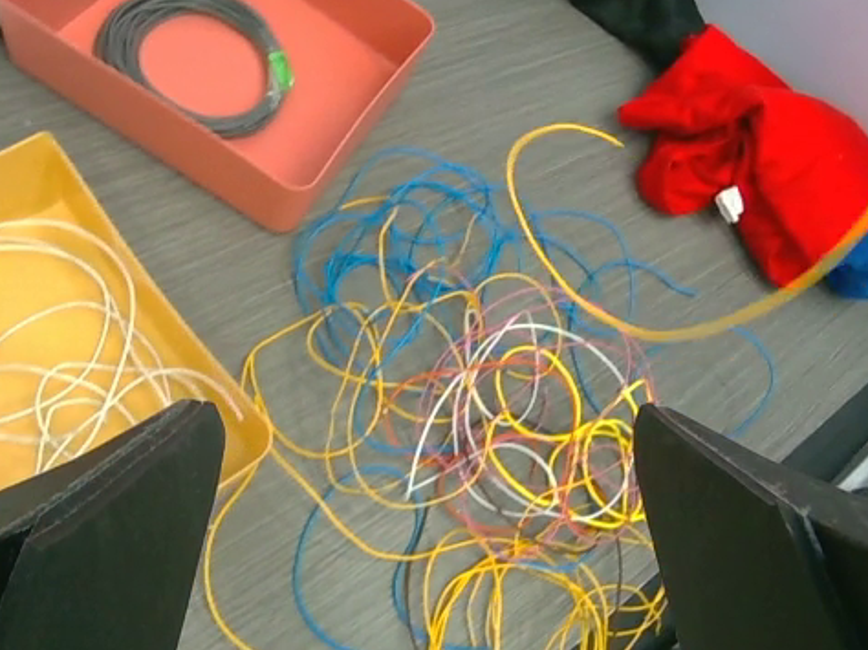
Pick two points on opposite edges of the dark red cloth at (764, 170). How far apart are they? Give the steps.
Real size ≈ 19.9 cm
Edges: (645, 90), (849, 227)
Size in the image = √((849 - 645)² + (227 - 90)²) = 246 px
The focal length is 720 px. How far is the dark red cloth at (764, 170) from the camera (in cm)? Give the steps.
Distance from the camera = focal length × real size / size in the image = 720 × 19.9 / 246 = 58.2 cm
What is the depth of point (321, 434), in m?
0.423
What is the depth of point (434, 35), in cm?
57.0
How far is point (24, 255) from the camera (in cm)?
39.2
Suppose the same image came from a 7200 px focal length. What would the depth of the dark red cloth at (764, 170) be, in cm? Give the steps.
Distance from the camera = focal length × real size / size in the image = 7200 × 19.9 / 246 = 582.4 cm
